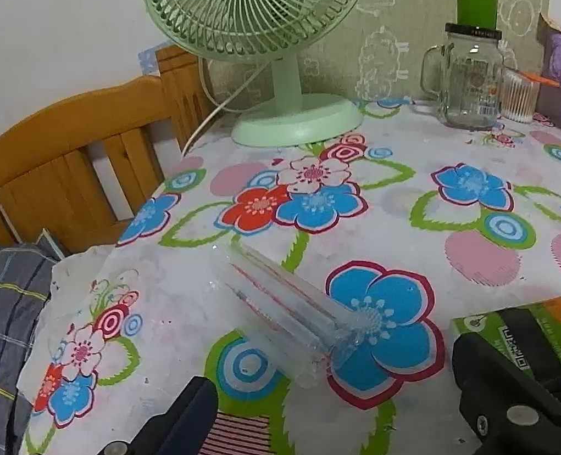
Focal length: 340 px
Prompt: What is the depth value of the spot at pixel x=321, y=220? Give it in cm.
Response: ~25.3 cm

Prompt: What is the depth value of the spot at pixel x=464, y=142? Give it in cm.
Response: ~33.9 cm

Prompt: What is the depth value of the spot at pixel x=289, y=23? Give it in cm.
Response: ~27.9 cm

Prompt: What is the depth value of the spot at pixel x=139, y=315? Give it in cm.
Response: ~20.6 cm

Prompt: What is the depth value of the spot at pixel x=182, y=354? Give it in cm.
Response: ~17.5 cm

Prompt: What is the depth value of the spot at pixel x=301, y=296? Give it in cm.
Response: ~17.3 cm

